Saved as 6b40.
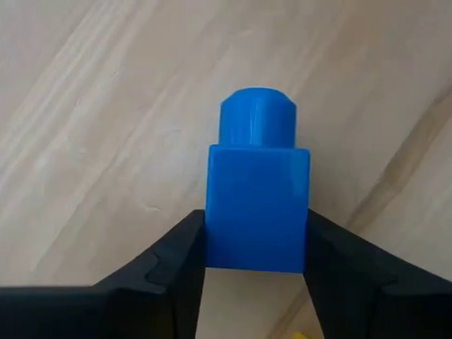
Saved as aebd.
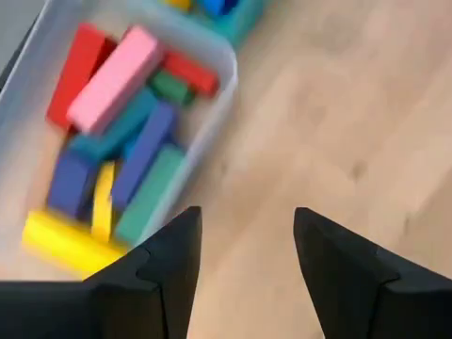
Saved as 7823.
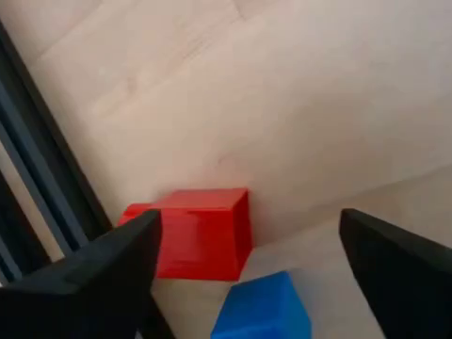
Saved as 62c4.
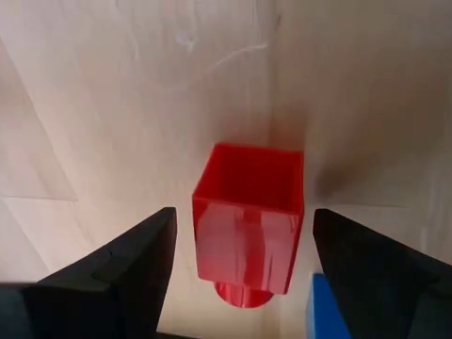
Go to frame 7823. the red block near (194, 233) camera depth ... 11.9 centimetres
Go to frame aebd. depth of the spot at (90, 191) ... 20.7 centimetres
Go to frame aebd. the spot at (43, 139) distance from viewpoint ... 24.7 centimetres
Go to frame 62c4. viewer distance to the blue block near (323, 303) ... 12.6 centimetres
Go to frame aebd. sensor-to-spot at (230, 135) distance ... 23.3 centimetres
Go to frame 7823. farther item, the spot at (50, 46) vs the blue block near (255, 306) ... the spot at (50, 46)
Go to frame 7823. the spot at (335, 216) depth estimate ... 13.5 centimetres
